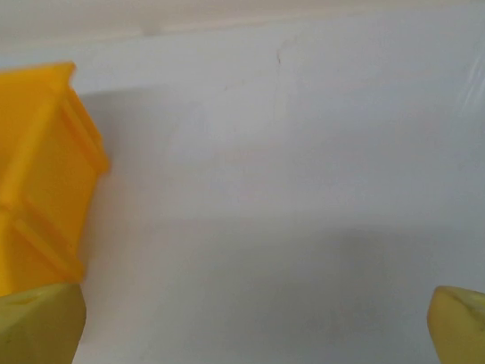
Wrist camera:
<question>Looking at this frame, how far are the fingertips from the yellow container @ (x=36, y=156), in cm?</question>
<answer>15.5</answer>
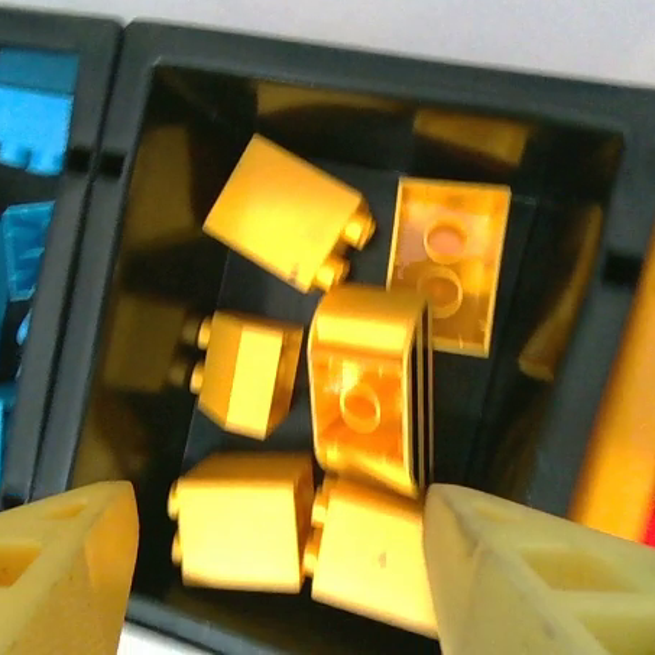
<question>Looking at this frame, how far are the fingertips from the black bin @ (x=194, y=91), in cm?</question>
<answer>10.6</answer>
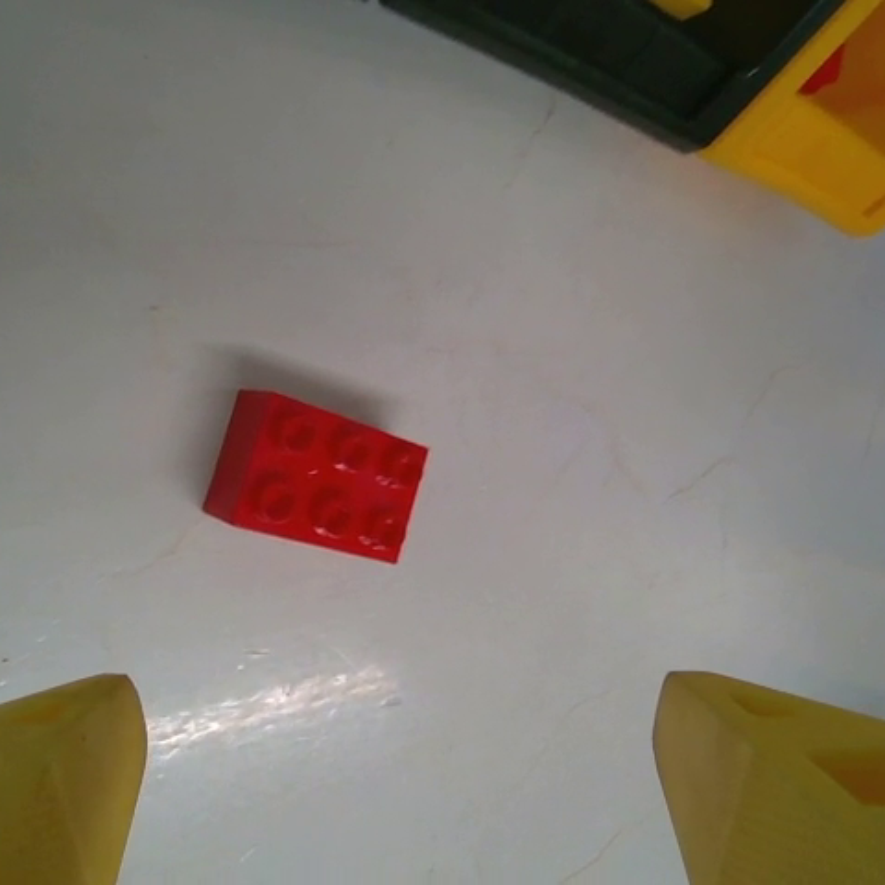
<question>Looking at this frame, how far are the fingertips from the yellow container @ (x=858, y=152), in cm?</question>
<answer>26.8</answer>
